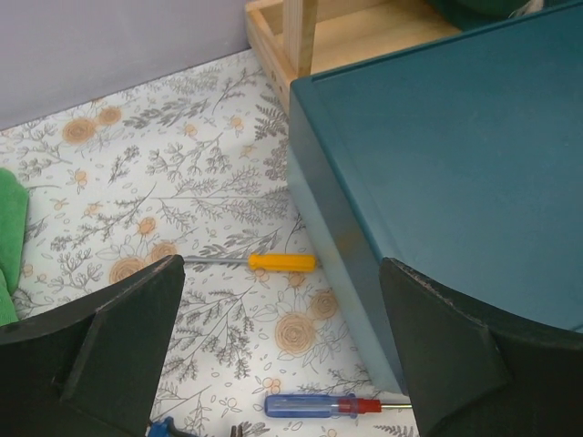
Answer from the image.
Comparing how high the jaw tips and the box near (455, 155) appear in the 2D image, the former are lower.
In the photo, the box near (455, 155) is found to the right of the gripper.
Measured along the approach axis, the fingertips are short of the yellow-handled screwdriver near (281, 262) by 11.7cm.
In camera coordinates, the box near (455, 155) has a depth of 24.3cm.
